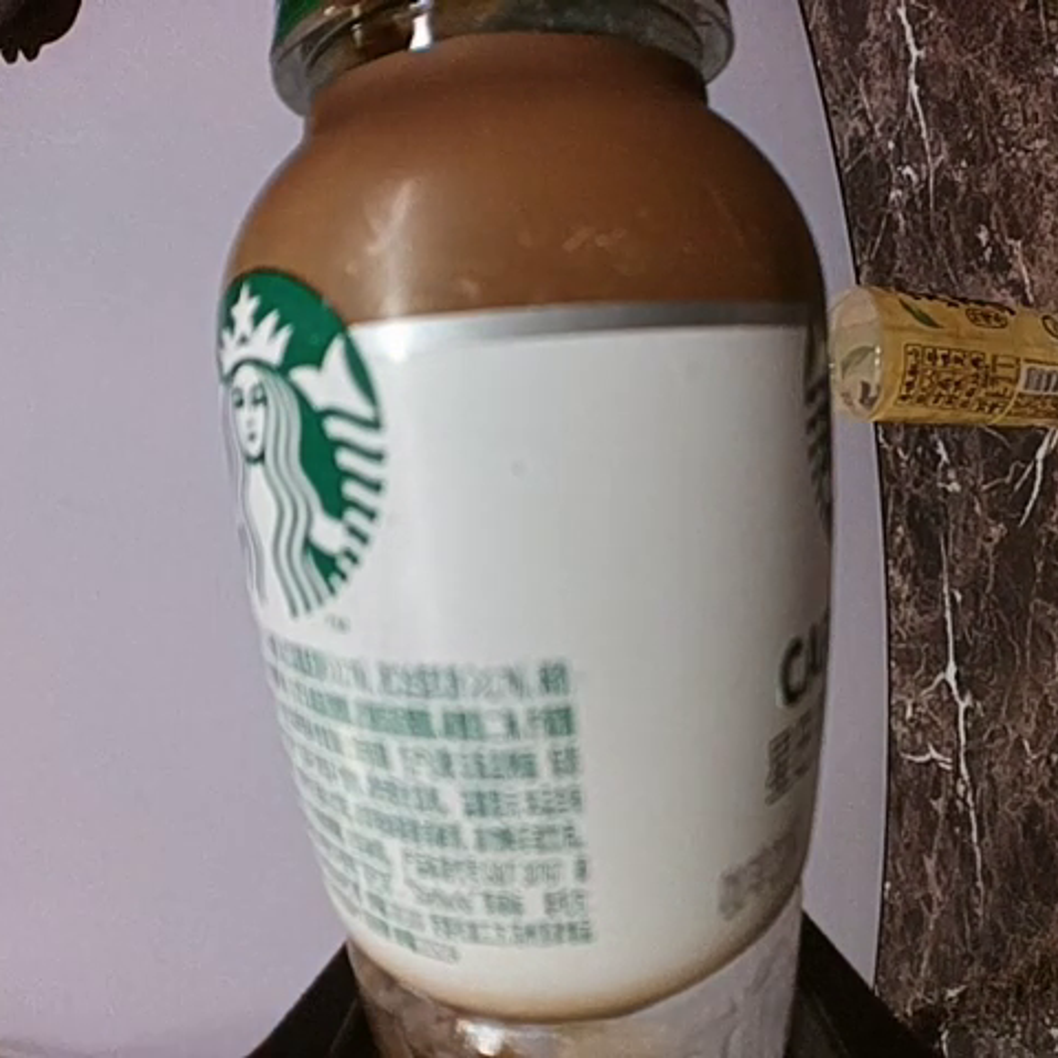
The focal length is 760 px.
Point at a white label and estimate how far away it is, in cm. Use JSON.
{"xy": [536, 556], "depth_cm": 3.9}
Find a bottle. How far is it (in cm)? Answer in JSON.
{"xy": [523, 362], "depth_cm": 3.7}
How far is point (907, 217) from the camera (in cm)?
51.3
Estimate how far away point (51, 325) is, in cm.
52.7
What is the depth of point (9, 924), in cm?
49.0
